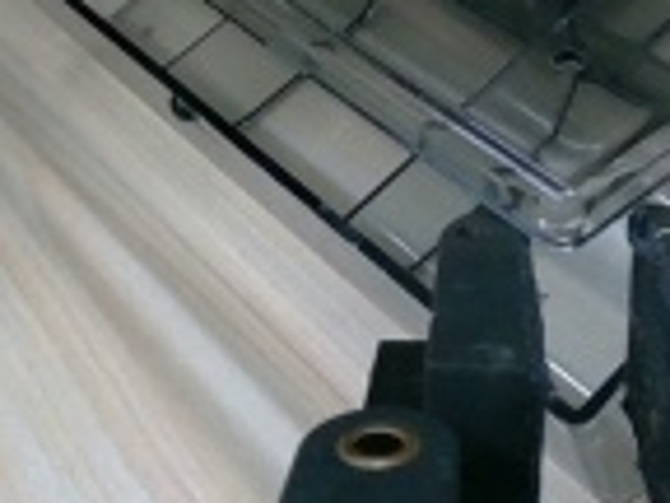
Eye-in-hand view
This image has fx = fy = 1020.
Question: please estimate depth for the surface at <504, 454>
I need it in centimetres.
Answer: 7.3 cm

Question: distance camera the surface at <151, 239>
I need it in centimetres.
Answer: 21.8 cm

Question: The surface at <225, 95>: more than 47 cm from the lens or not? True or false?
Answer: false

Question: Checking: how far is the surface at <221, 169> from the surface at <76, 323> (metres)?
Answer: 0.043 m

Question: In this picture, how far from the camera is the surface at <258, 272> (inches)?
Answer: 8.0 in

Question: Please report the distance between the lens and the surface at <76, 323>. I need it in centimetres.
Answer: 21.2 cm

